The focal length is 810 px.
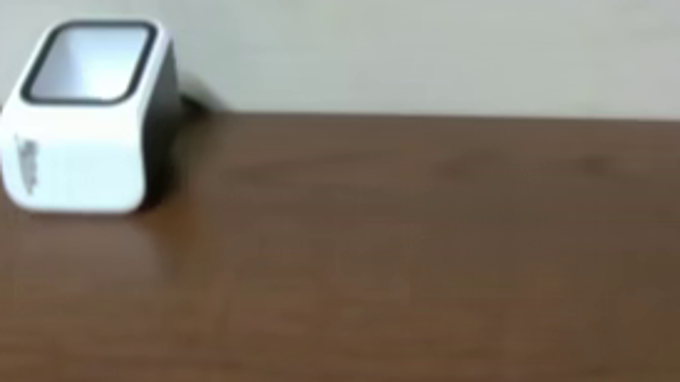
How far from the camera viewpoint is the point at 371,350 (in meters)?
0.372

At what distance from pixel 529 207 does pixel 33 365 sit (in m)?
0.287

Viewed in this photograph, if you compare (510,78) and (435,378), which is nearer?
(435,378)

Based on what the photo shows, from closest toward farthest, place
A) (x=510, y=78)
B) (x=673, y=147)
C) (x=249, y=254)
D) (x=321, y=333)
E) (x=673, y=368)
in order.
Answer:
(x=673, y=368) → (x=321, y=333) → (x=249, y=254) → (x=673, y=147) → (x=510, y=78)

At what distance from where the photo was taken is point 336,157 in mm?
554

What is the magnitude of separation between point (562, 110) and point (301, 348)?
31.4 centimetres

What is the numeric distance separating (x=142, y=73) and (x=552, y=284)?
273 millimetres

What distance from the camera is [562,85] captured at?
58.5 cm

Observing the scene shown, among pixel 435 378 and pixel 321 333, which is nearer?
pixel 435 378

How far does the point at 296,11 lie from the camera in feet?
1.931

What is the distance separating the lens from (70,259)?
456mm

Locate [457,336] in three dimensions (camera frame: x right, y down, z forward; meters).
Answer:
(0.056, 0.069, 0.378)

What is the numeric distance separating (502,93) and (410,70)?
0.229 feet

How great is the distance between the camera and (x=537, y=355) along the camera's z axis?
1.193ft

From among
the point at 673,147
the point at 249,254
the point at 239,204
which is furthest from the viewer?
the point at 673,147

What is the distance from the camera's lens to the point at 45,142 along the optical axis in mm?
475

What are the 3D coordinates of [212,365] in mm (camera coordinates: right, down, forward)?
(-58, 80, 370)

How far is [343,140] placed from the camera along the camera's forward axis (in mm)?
578

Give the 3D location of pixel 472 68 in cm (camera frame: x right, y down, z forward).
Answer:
(9.8, -8.9, 58.9)

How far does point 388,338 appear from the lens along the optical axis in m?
0.381

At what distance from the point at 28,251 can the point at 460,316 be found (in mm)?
248

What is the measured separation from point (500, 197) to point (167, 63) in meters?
0.226

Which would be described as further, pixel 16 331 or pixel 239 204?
pixel 239 204
